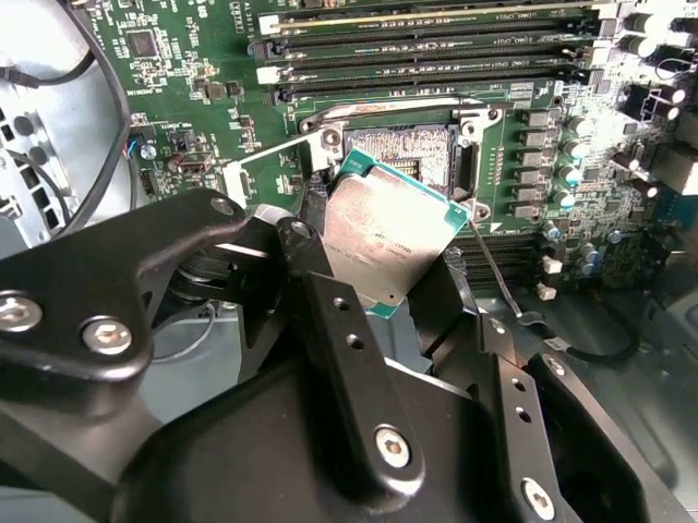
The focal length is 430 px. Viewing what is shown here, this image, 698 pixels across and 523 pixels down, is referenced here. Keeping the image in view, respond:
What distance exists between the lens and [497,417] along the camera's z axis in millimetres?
81

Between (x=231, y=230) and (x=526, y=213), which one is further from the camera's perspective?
(x=526, y=213)

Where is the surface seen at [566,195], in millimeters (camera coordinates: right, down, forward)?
(120, -35, 236)

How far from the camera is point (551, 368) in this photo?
4.18 inches

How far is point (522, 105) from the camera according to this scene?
21.6 cm

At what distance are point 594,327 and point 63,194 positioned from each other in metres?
0.328

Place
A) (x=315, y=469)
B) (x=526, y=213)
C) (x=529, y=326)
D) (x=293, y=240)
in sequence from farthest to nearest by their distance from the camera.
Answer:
1. (x=529, y=326)
2. (x=526, y=213)
3. (x=293, y=240)
4. (x=315, y=469)

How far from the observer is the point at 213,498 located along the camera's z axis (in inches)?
2.09

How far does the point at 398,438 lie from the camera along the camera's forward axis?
6.5cm

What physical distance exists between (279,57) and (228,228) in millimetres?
130

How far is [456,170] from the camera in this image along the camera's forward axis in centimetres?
23.3

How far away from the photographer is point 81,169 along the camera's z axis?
0.820ft

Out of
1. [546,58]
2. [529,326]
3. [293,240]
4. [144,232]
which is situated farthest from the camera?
[529,326]

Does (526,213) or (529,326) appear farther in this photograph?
(529,326)

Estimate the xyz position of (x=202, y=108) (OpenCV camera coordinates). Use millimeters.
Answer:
(-74, -77, 218)

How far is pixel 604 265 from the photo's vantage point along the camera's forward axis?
10.59 inches

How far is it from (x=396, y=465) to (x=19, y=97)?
0.272 meters

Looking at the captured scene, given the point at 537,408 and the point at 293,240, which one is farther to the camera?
the point at 293,240

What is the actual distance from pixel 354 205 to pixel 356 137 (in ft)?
0.304

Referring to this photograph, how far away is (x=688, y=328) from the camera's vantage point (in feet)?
0.703

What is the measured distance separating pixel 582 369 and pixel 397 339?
102 millimetres

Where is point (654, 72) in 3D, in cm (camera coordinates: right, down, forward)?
(14.9, -9.1, 20.7)

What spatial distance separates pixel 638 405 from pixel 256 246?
209 mm
